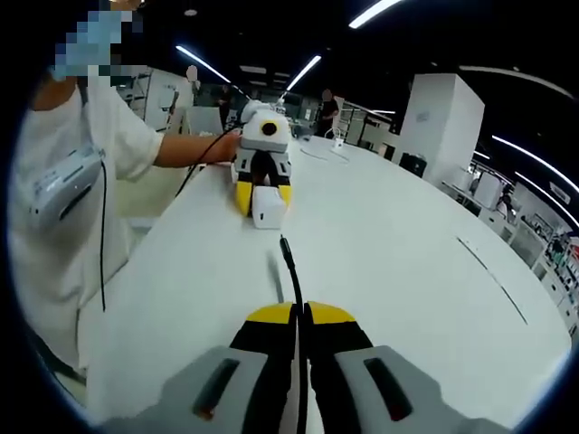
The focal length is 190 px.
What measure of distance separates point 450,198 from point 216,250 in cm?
114.8

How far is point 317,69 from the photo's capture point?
3.931 metres

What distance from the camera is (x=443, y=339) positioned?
0.118 metres

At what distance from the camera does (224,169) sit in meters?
0.378

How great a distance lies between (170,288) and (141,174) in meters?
0.344

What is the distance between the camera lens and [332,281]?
0.171m

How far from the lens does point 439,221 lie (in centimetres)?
41.0

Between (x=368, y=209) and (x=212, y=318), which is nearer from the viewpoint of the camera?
(x=212, y=318)

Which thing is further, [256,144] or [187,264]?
[256,144]

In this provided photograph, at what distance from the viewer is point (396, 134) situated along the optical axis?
3065 millimetres

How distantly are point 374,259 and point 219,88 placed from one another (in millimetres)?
6709

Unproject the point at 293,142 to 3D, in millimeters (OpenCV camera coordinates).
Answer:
(-32, -413, 942)

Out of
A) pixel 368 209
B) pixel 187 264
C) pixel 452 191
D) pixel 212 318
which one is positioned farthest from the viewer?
pixel 452 191

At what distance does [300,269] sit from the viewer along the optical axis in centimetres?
17.7

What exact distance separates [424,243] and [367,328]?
22.9 centimetres

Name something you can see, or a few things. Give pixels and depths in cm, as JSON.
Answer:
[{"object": "broad white square column", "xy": [439, 122], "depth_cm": 202.9}]

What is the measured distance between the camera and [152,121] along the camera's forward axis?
324.0cm

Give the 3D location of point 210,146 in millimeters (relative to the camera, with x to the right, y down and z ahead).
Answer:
(-184, -154, 343)
